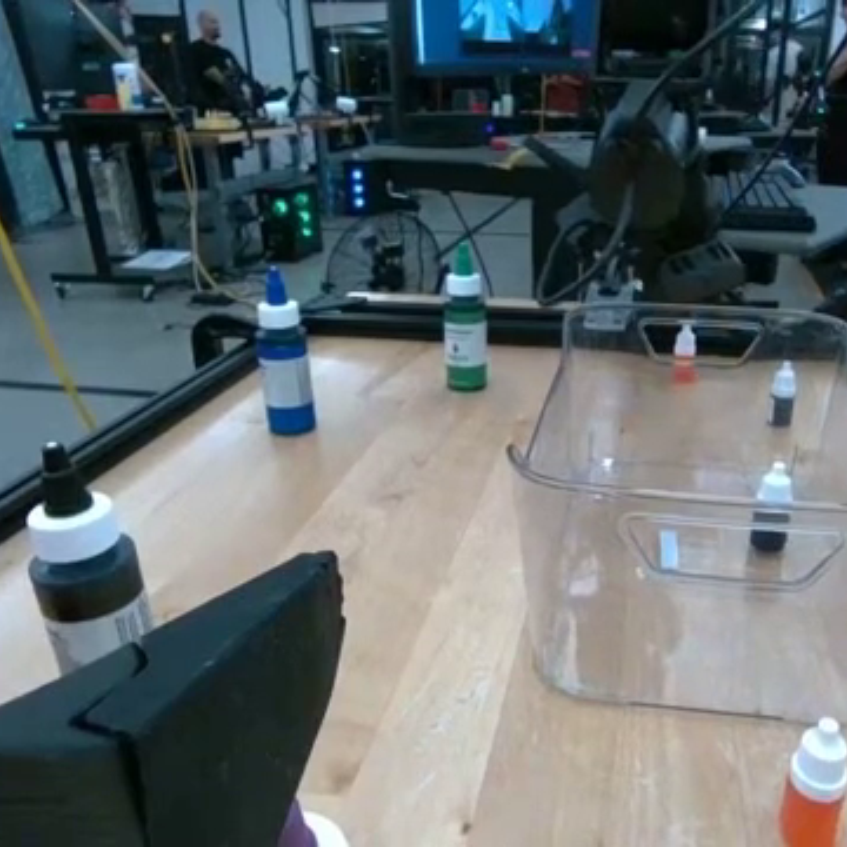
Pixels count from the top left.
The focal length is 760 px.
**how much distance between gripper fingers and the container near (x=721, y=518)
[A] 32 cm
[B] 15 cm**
[B] 15 cm

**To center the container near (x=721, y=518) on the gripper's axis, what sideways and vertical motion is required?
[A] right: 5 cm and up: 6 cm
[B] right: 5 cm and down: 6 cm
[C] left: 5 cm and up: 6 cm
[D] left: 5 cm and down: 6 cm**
[B] right: 5 cm and down: 6 cm

